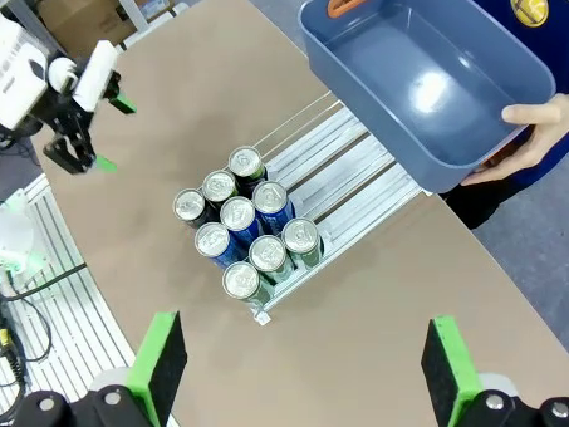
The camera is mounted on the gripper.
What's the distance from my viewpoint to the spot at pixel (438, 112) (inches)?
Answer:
21.5 inches
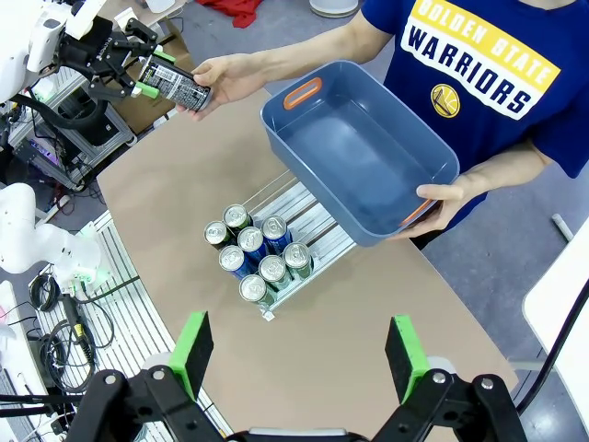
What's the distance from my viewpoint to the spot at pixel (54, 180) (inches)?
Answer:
79.1 inches
